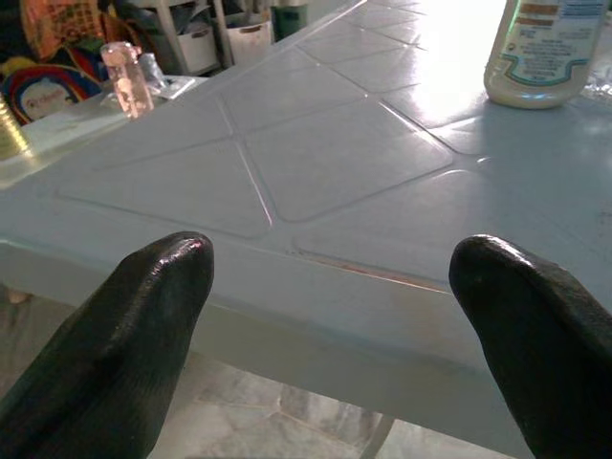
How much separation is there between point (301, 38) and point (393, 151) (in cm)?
30.9

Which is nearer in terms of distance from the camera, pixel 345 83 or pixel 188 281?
pixel 188 281

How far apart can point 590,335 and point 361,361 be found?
0.232 feet

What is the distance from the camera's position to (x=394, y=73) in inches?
13.08

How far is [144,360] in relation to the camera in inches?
2.58

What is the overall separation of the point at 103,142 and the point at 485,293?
0.832 ft

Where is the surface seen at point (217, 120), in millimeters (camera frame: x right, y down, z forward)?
(-65, -78, 276)

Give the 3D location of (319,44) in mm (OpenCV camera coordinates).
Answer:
(11, -207, 433)

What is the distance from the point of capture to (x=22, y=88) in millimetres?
1134

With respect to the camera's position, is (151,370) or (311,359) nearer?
(151,370)

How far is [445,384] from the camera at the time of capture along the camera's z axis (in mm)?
113

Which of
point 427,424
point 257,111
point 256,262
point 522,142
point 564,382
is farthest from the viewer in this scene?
point 257,111

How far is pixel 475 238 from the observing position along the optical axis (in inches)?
3.73

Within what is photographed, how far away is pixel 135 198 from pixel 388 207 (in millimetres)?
127

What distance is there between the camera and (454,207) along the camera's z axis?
17.3 cm

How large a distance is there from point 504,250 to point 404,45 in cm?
37.9

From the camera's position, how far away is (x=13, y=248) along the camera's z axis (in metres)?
0.178

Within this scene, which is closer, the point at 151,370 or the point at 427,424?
the point at 151,370

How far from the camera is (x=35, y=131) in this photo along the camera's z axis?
3.178 ft

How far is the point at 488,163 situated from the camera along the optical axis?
0.204 meters

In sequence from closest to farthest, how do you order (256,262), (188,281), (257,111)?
(188,281) → (256,262) → (257,111)

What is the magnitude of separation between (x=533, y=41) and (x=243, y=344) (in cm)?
24.2

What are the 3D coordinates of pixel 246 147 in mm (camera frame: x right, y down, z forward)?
(-38, -50, 235)
